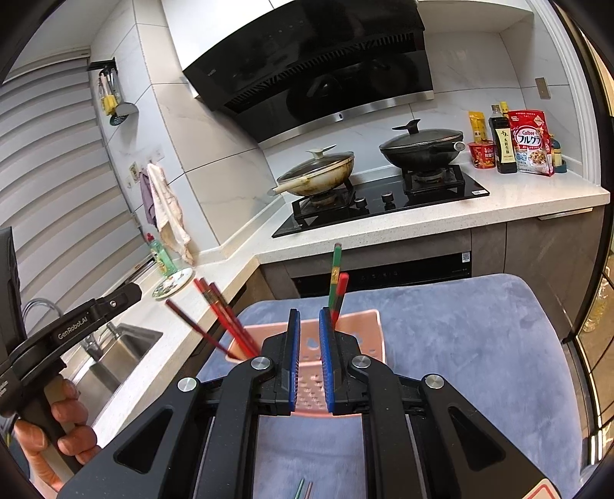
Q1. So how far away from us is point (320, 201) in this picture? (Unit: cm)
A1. 91.5 cm.

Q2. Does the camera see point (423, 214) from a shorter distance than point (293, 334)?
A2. No.

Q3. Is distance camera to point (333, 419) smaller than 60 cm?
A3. Yes.

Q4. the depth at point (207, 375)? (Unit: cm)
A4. 43.1 cm.

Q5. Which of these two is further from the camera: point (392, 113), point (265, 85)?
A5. Point (392, 113).

